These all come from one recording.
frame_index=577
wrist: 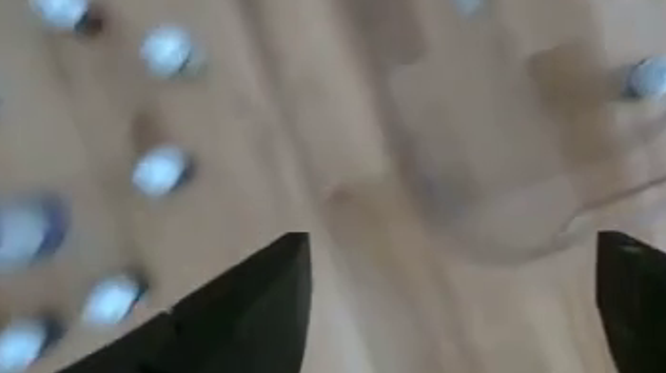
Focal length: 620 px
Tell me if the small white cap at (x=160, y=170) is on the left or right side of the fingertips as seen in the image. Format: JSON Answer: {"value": "left"}
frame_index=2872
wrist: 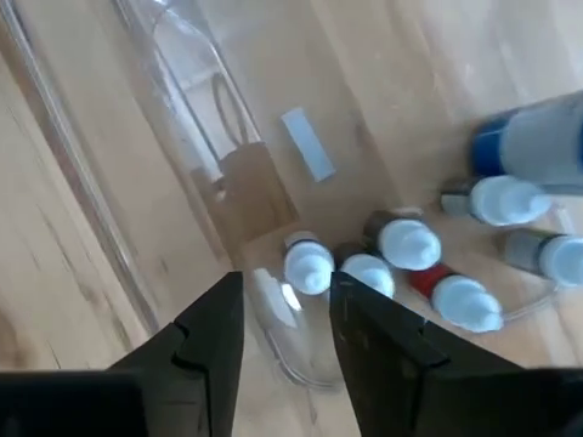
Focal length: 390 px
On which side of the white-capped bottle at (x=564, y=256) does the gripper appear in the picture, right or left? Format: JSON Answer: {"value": "left"}
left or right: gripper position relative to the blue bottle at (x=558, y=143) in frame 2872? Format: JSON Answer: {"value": "left"}
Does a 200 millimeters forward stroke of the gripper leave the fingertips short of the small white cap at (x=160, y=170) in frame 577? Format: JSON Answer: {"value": false}
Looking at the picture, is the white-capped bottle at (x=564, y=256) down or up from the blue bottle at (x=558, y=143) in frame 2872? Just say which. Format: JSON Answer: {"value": "down"}
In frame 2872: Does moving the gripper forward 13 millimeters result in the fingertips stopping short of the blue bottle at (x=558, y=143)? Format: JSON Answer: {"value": true}
